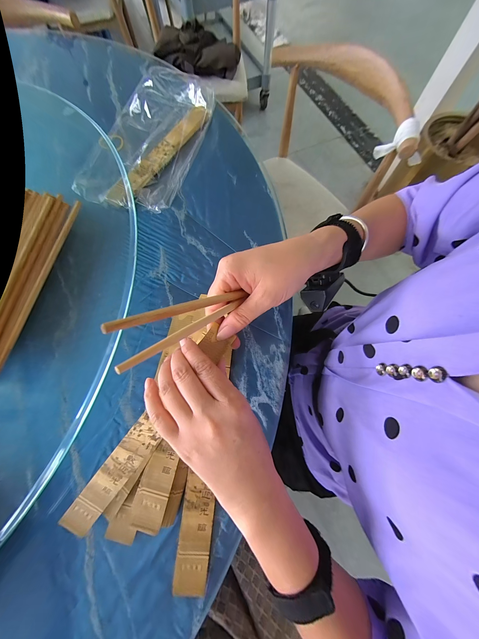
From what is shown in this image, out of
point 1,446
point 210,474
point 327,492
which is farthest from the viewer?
point 327,492

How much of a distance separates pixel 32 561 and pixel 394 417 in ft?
1.300

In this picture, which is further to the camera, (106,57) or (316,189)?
(316,189)

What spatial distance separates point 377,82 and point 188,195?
0.572 meters

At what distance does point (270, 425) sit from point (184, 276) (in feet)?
0.781

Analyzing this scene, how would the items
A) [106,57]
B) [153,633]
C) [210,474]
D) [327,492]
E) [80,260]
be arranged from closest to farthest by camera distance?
[210,474] < [153,633] < [80,260] < [327,492] < [106,57]

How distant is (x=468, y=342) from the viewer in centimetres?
15.3

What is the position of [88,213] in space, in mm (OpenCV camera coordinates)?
(-245, -172, 365)

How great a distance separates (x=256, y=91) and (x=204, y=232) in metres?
1.746

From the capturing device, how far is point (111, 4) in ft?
4.161

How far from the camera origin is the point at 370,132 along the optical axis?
1457 millimetres

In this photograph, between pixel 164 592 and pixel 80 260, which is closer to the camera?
pixel 164 592

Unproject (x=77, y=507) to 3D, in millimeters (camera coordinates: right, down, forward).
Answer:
(-169, 197, 234)

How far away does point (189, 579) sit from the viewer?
22.1 centimetres

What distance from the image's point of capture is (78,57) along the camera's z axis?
0.517m

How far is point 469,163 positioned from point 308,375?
1183mm

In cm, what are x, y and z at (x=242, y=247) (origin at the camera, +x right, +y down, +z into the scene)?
(0.5, -11.3, 35.2)

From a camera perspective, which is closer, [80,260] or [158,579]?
[158,579]

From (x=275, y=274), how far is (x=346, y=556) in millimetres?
1081

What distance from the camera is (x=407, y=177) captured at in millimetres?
960

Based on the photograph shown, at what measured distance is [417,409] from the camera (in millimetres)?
175

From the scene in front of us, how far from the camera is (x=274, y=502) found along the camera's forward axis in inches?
7.31

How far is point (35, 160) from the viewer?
37.8cm
